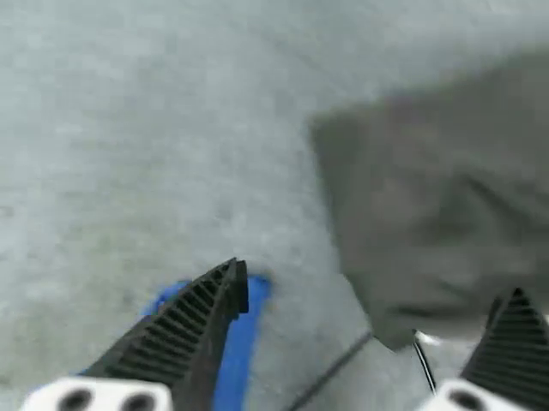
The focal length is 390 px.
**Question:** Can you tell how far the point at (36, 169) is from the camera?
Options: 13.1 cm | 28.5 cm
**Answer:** 28.5 cm

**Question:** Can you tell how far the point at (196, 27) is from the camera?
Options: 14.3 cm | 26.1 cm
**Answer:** 26.1 cm

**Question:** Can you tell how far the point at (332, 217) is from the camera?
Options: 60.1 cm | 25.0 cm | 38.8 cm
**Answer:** 25.0 cm

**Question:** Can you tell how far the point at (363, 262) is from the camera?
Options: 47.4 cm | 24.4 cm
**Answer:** 24.4 cm

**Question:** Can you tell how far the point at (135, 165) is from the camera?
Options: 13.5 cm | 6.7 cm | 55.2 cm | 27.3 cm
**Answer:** 27.3 cm

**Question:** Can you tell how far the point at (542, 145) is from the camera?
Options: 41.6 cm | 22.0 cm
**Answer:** 22.0 cm

